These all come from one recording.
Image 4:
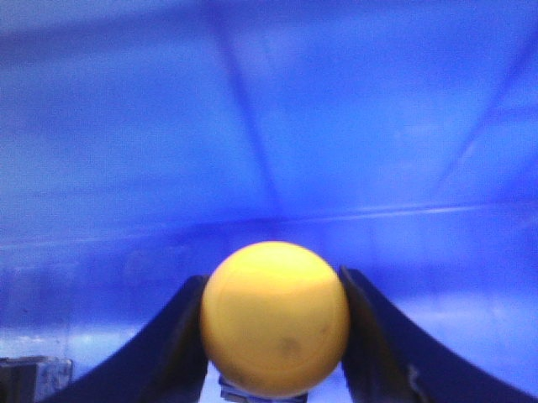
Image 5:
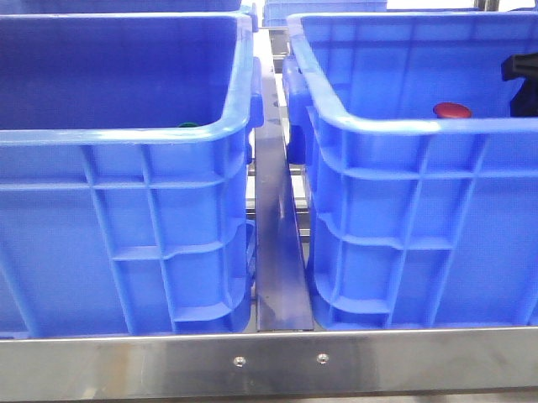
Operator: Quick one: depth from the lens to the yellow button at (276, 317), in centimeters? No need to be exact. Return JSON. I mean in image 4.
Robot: {"answer_cm": 10}
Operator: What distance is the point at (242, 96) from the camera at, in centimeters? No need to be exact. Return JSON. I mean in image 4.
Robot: {"answer_cm": 11}
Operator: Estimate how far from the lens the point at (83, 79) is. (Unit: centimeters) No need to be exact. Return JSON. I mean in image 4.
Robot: {"answer_cm": 10}
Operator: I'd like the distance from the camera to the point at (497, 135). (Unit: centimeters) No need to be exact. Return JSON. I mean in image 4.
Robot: {"answer_cm": 14}
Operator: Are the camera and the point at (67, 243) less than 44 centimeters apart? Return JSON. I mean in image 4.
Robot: {"answer": true}
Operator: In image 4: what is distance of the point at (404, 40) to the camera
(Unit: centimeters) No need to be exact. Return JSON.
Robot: {"answer_cm": 9}
